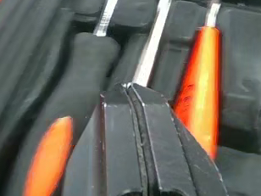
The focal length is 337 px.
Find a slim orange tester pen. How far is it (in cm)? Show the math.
Pixel: (198, 78)
Opposite edges: (183, 74), (220, 76)
Size in the image = sqrt((220 - 183)^2 + (76 - 74)^2) = 37 px
True size: about 1.3 cm
Depth = focal length * true size / size in the image = 337 * 1.3 / 37 = 11.8 cm
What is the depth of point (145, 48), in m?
0.127
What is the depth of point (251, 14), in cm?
12.7
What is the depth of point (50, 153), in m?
0.101
